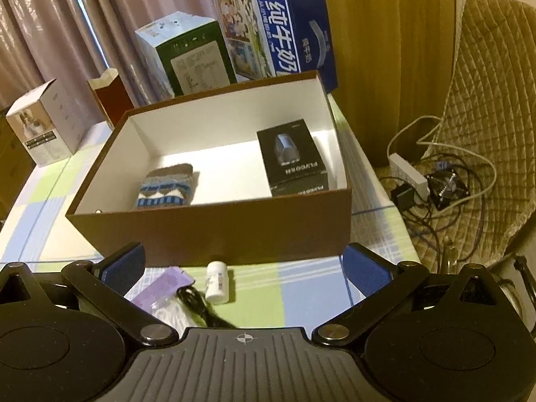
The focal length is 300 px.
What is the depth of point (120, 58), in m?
1.40
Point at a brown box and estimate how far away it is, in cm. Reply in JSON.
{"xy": [232, 221], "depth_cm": 30.2}
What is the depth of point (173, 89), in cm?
53.3
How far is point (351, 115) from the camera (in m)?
0.80
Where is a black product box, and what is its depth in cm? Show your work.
Location: (295, 168)
Endpoints: (264, 166), (319, 153)
Size in the image = √((319 − 264)² + (166 − 153)²) = 57 px
Actual size ≈ 7.8 cm
Distance = focal length × actual size ÷ size in the image = 300 × 7.8 ÷ 57 = 41.1 cm
